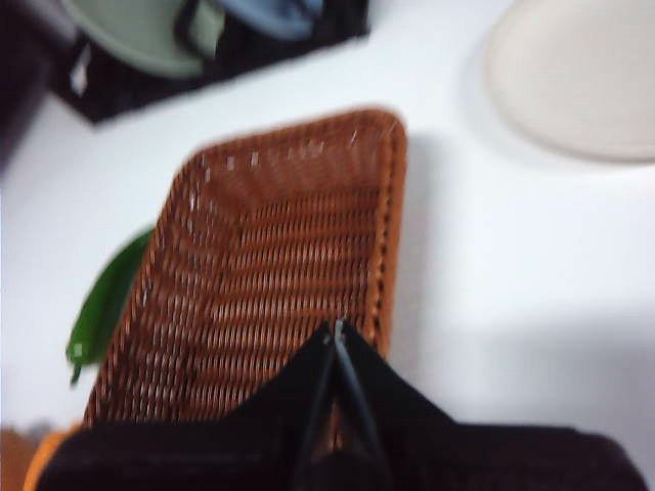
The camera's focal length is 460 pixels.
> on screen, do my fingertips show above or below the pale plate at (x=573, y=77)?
Below.
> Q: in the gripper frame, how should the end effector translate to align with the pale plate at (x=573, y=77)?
16.3 centimeters right, then 6.4 centimeters up.
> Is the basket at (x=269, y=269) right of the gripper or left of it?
Left.
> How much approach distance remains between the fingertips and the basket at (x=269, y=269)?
21.3 centimeters.
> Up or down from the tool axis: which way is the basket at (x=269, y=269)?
Down.
